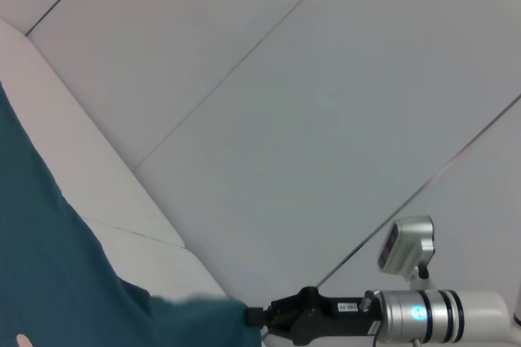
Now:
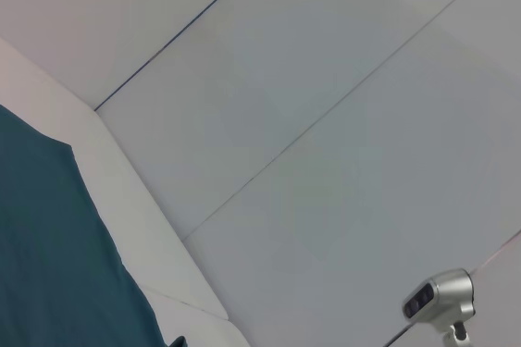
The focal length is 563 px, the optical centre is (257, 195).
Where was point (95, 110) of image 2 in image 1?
[26, 35]
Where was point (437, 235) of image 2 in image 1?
[390, 149]
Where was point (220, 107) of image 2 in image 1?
[162, 26]
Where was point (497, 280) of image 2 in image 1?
[450, 191]
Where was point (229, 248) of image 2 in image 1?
[181, 176]
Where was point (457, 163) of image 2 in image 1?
[410, 74]
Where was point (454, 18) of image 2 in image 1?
out of view
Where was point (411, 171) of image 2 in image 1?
[363, 85]
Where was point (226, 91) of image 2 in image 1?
[167, 8]
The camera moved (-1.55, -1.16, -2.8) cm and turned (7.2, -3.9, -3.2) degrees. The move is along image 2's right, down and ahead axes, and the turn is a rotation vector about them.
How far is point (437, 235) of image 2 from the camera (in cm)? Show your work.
In image 1: (390, 149)
Lens distortion: small
With the camera's turn undone = (390, 149) rotated by (-7.2, 3.9, 3.2) degrees = (431, 228)
Parallax in y = 228 - 235 = -7 px, too small to triangulate
Depth ≈ 88.1 cm
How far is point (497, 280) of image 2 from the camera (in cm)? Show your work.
In image 1: (450, 191)
Lens distortion: small
With the camera's turn undone = (450, 191) rotated by (-7.2, 3.9, 3.2) degrees = (494, 275)
Parallax in y = 275 - 280 = -5 px, too small to triangulate
Depth ≈ 83.1 cm
